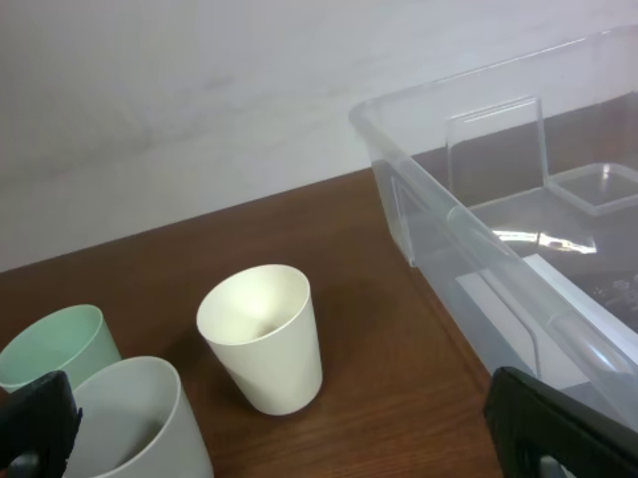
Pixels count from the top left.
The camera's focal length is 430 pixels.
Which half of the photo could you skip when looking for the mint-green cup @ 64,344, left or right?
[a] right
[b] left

a

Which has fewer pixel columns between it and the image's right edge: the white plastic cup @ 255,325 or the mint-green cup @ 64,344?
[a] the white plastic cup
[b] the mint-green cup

a

